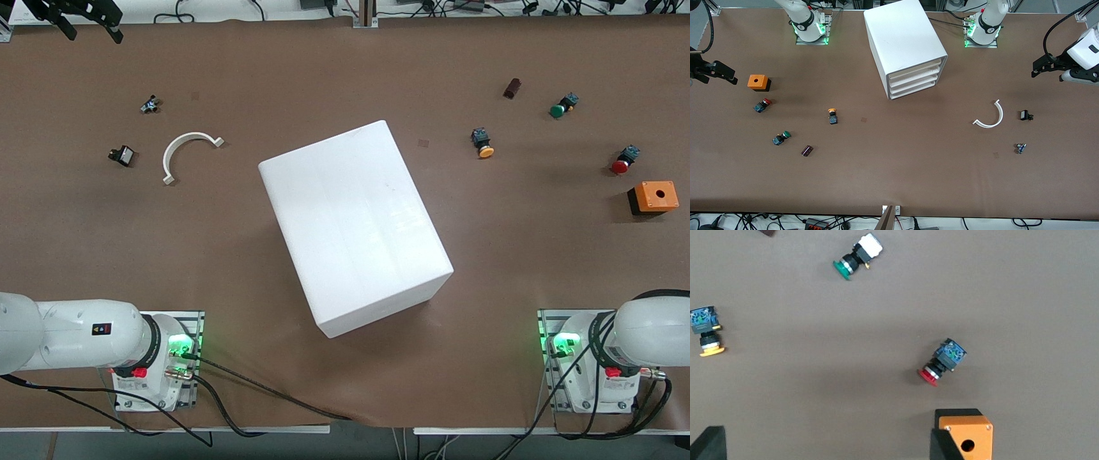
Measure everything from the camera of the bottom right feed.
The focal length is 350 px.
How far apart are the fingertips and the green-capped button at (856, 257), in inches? 16.0 in
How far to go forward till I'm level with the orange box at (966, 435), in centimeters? 36.2 cm
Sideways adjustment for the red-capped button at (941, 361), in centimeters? 15.7 cm right
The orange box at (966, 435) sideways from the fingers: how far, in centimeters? 19.1 cm right
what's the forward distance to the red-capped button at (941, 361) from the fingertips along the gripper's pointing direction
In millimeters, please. 393 mm
